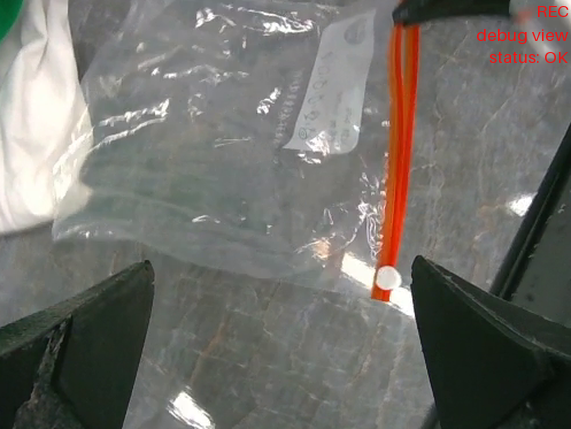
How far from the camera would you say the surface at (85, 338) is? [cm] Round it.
10 centimetres.
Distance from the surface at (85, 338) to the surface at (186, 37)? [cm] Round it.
39 centimetres.
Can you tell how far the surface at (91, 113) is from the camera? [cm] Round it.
40 centimetres.
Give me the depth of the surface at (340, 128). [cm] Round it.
42 centimetres.
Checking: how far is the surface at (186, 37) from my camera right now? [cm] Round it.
43 centimetres.
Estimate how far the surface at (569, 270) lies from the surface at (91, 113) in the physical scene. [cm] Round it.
46 centimetres.
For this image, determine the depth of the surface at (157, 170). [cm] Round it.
39 centimetres.
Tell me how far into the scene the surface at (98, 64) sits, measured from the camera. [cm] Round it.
41 centimetres.
